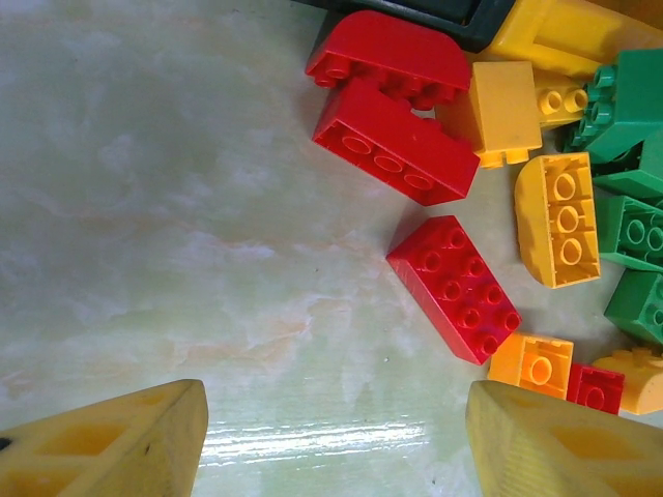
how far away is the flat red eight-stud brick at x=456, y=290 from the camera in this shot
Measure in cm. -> 17.8 cm, roughly.
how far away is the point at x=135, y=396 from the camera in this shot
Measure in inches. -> About 3.2 in from the camera.
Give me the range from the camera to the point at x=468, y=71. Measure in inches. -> Approximately 6.6 in.
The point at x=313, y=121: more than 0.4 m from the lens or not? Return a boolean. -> False
